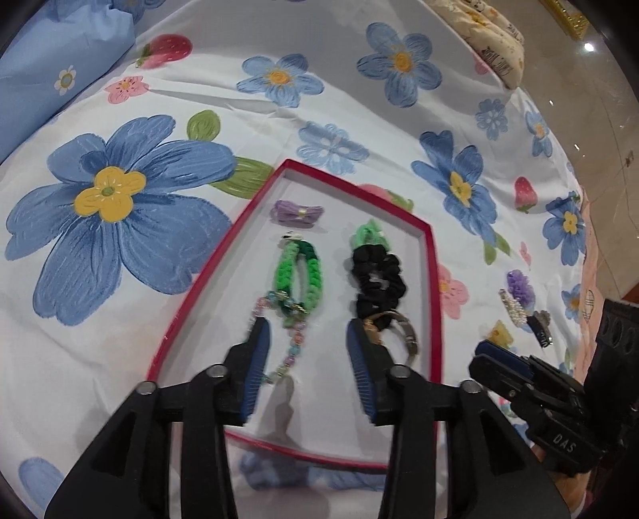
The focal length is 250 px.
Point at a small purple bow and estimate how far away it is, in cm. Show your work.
Location: (287, 211)
Endpoints: (274, 210), (321, 214)
Size in pixels = √((321 - 274)² + (214 - 210)²) = 47 px
Real size ≈ 5.0 cm
Depth = focal length × real size / size in pixels = 250 × 5.0 / 47 = 26.6 cm
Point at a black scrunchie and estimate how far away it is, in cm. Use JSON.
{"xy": [369, 258], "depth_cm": 24.5}
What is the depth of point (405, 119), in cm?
39.7
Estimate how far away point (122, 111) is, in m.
0.23
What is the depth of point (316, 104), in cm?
35.1
